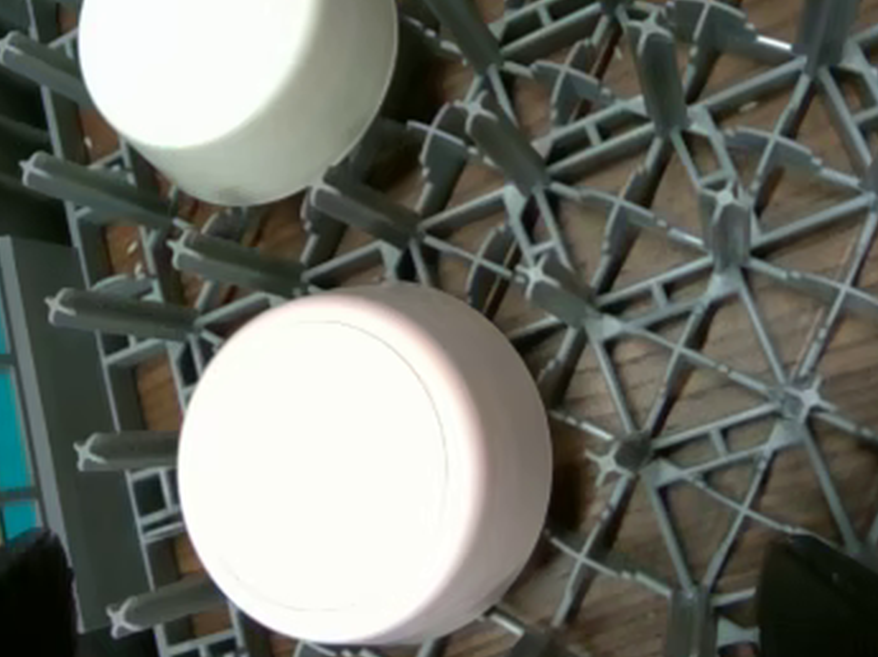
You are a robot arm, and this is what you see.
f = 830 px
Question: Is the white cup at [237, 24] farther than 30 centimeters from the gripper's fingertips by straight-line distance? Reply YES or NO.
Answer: NO

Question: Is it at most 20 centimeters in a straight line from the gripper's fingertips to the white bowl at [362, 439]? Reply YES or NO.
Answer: YES

